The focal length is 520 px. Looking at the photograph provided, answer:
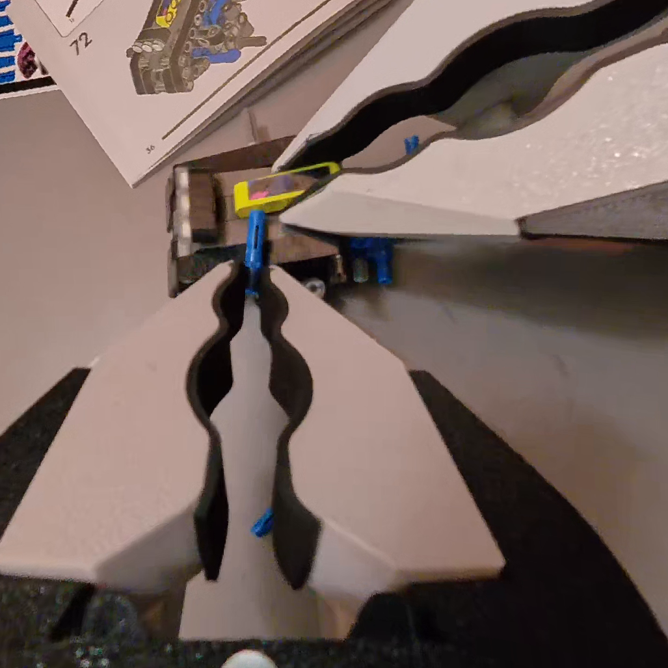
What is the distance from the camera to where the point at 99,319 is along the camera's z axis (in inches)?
7.36

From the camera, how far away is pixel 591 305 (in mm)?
194

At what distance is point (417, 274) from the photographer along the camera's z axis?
0.637 ft

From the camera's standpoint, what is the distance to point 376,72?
128 millimetres

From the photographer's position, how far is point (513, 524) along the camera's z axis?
2.94 inches

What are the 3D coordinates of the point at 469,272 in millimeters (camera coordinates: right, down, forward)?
(46, -22, 195)

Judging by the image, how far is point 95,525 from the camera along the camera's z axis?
0.065 metres

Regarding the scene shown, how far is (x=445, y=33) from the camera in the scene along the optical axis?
12.1cm

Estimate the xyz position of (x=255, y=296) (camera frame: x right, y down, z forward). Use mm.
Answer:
(-19, -9, 123)

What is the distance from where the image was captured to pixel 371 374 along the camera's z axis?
0.322 feet

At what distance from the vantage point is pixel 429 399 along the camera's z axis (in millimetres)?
94

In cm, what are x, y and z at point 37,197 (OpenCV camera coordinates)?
(-11.9, -5.5, 19.3)
